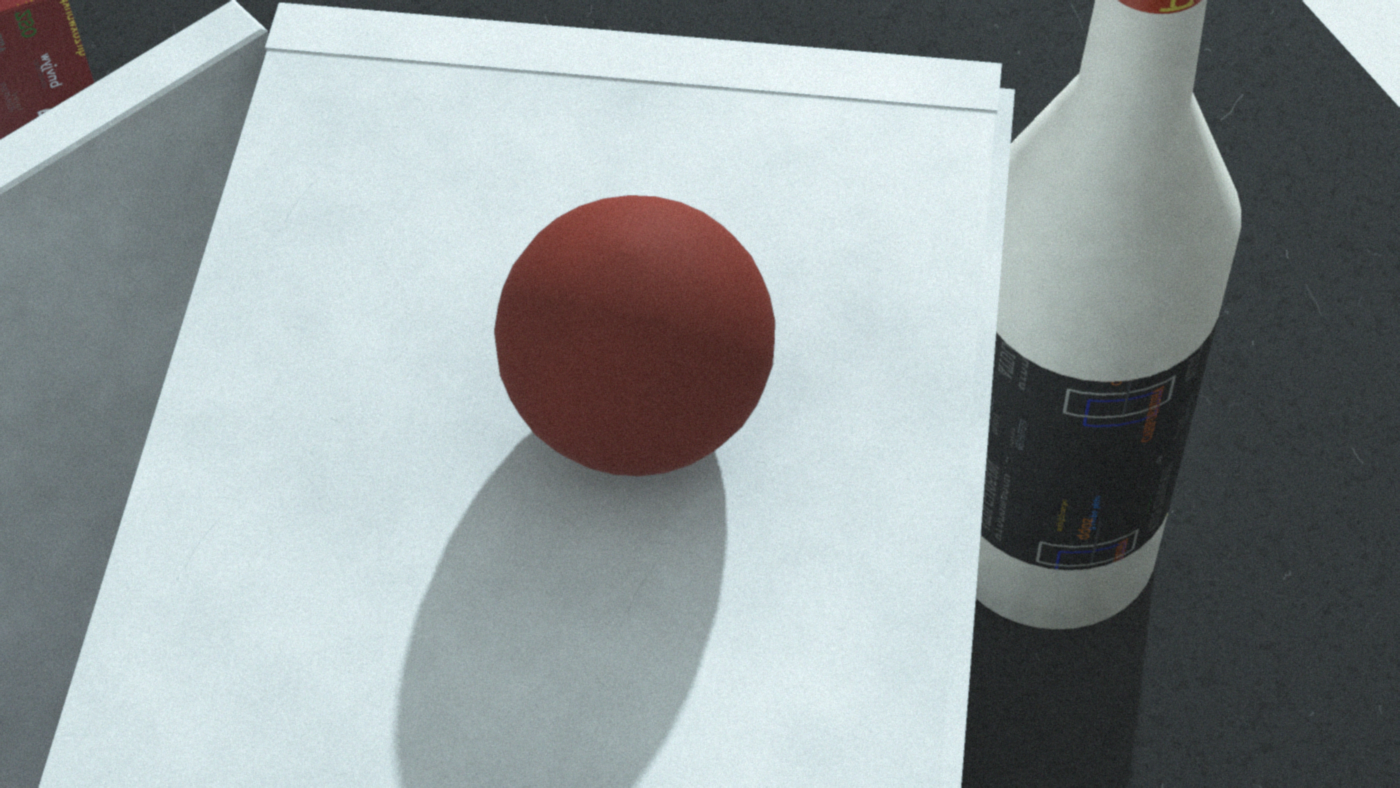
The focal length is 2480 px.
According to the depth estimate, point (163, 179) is 600 mm from the camera.
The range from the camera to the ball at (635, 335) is 474 mm.
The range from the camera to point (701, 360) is 478 mm.
